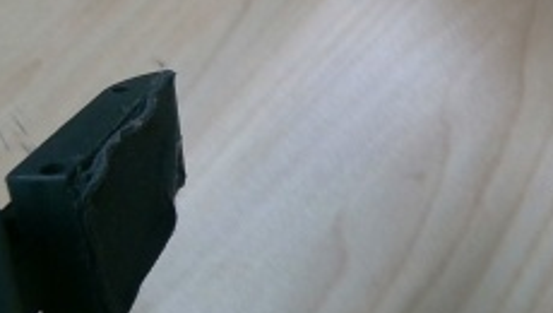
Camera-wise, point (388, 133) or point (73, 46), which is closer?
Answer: point (388, 133)
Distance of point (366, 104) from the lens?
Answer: 18.0 cm
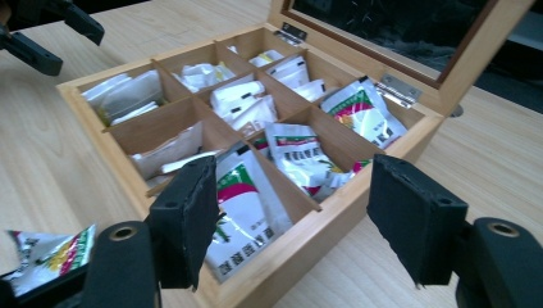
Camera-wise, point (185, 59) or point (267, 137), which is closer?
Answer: point (267, 137)
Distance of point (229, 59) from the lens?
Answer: 28.8 cm
